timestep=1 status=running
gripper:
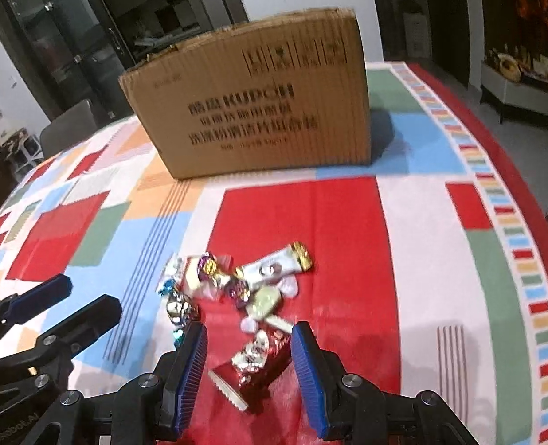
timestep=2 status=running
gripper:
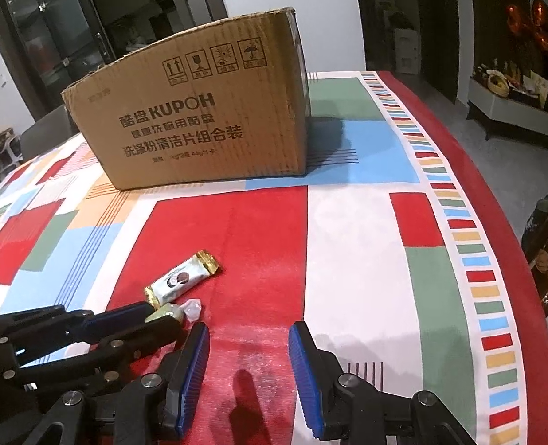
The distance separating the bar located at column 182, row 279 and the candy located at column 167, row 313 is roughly 1.1 in.
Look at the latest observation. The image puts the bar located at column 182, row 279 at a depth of 7.1 in.
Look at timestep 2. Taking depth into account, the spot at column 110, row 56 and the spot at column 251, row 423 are 70.5 in apart.
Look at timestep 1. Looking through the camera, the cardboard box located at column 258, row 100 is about 9.0 in away.
